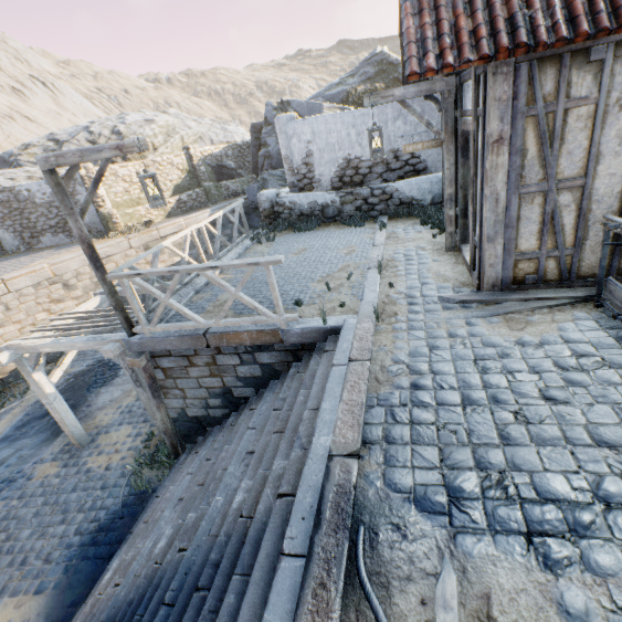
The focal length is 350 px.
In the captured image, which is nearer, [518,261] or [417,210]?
[518,261]

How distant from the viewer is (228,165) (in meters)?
22.8

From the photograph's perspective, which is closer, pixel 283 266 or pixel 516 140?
pixel 516 140

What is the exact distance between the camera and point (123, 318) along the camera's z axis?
20.6 feet

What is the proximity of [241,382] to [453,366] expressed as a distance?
12.8 feet

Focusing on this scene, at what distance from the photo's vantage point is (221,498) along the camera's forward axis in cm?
429

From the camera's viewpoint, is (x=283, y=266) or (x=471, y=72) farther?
(x=283, y=266)

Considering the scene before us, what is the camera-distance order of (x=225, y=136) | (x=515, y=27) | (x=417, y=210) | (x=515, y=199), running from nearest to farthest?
1. (x=515, y=27)
2. (x=515, y=199)
3. (x=417, y=210)
4. (x=225, y=136)

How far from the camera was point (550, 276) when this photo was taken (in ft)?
16.1

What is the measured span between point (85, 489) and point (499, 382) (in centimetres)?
873

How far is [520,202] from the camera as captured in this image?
15.0ft

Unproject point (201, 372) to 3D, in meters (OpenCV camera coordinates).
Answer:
(-2.00, 1.16, 6.57)

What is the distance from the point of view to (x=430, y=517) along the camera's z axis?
2499 millimetres

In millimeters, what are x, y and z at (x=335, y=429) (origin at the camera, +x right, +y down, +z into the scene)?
(243, 1159, 3395)

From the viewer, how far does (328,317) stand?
5.64 m

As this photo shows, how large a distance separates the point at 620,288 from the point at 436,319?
2085 millimetres

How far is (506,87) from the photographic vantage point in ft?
13.3

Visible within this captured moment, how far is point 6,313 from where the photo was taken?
13.0 m

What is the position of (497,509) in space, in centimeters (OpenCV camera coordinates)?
(135, 144, 244)

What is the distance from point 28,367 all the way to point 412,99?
11.4 metres

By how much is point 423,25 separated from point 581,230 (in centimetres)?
318

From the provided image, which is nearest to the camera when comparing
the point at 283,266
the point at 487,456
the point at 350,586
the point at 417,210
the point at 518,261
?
the point at 350,586

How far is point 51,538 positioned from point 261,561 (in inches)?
267
